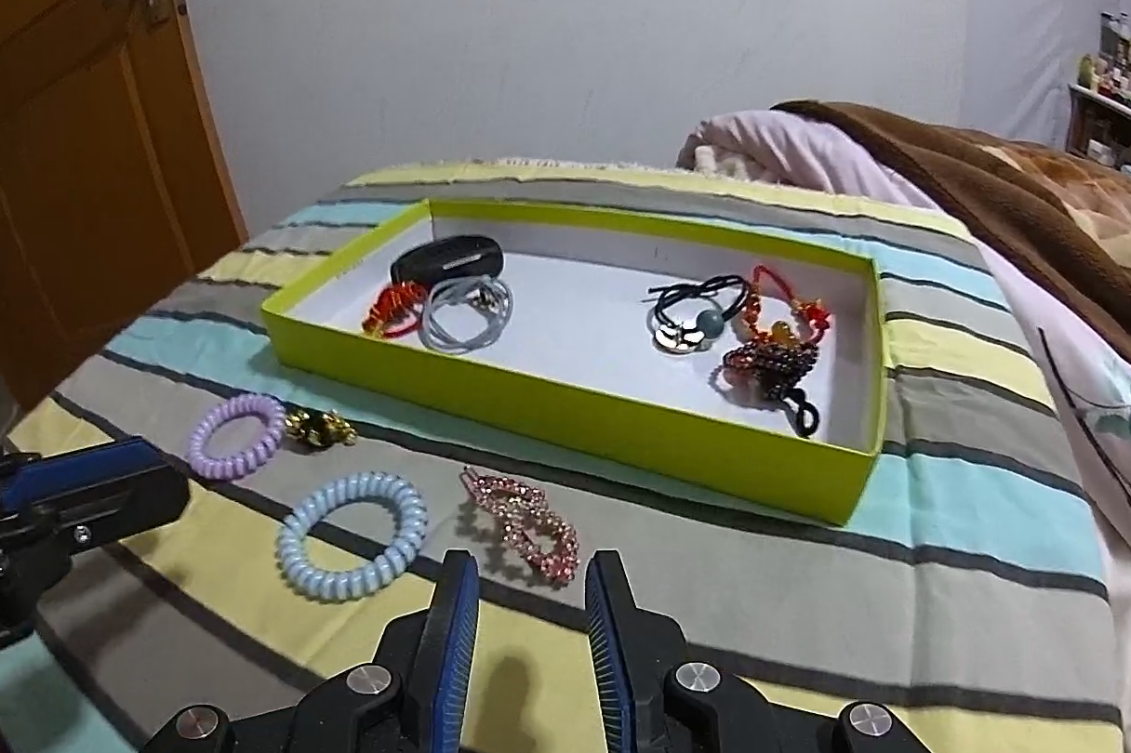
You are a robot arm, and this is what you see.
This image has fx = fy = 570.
Horizontal centring check: should the striped cloth located at (957, 605) move left or right, with the camera held still?
left
To reach the pink beaded hair clip, does the striped cloth located at (957, 605) need to go left or right, judging by the image?
left
Do you think the pink beaded hair clip is too wide for the gripper fingers if they open to 8 millimeters?
yes
